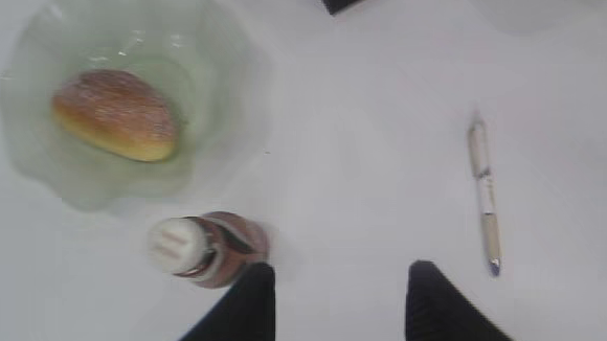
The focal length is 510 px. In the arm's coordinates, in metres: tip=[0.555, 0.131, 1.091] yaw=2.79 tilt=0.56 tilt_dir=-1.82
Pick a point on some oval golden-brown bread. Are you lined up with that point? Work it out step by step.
Oval golden-brown bread: at (110, 108)
Where the gripper would land: (356, 273)
Offset right in the picture ≈ -0.203 m
Offset up in the picture ≈ 0.132 m
Picture right, in the arm's axes = (cos(yaw), sin(yaw)) = (cos(2.79), sin(2.79)) = (-0.939, 0.344)
Picture up, in the arm's axes = (-sin(yaw), cos(yaw)) = (-0.344, -0.939)
Move = offset right × picture right + offset up × picture up = -0.203 × (-0.939, 0.344) + 0.132 × (-0.344, -0.939) = (0.145, -0.194) m
Target = tip + move = (0.555, 0.131) + (0.145, -0.194) = (0.700, -0.063) m
Length of the move = √(0.145² + (-0.194)²) = 0.242 m
Lined up (within 0.02 m)? 0.242 ≥ 0.02, so no
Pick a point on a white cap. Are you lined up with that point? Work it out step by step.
White cap: at (177, 241)
Where the gripper would land: (356, 273)
Offset right in the picture ≈ -0.102 m
Offset up in the picture ≈ 0.020 m
Picture right, in the arm's axes = (cos(yaw), sin(yaw)) = (cos(2.79), sin(2.79)) = (-0.939, 0.344)
Picture up, in the arm's axes = (-sin(yaw), cos(yaw)) = (-0.344, -0.939)
Move = offset right × picture right + offset up × picture up = -0.102 × (-0.939, 0.344) + 0.020 × (-0.344, -0.939) = (0.089, -0.054) m
Target = tip + move = (0.555, 0.131) + (0.089, -0.054) = (0.644, 0.077) m
Length of the move = √(0.089² + (-0.054)²) = 0.104 m
Lined up (within 0.02 m)? 0.104 ≥ 0.02, so no
